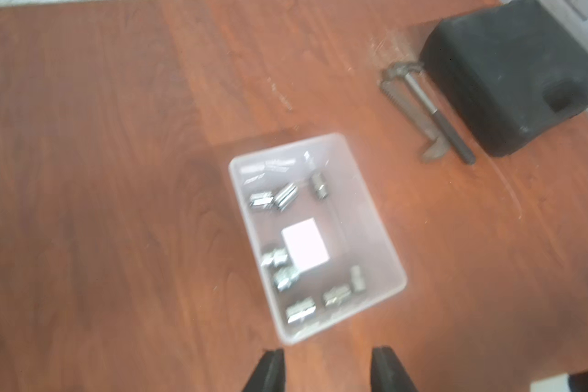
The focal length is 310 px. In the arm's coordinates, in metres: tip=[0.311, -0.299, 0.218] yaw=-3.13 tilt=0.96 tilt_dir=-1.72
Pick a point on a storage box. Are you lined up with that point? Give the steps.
Storage box: pixel (377, 229)
Going straight down, the gripper lands at: (279, 352)
Error right in the image ≈ 0.075 m
Error up in the image ≈ 0.092 m
Image right, in the arm's axes = (cos(yaw), sin(yaw)) = (cos(-3.13), sin(-3.13)) = (-1.000, -0.012)
Image up, in the arm's axes = (-sin(yaw), cos(yaw)) = (0.012, -1.000)
Move = error right * image right + error up * image up = 0.075 * (-1.000, -0.012) + 0.092 * (0.012, -1.000) = (-0.074, -0.093) m
Target = tip + move = (0.311, -0.299) + (-0.074, -0.093) = (0.237, -0.392) m
Distance to move = sqrt((-0.074)^2 + (-0.093)^2) = 0.119 m
Lined up (within 0.02 m)? 0.119 >= 0.02, so no
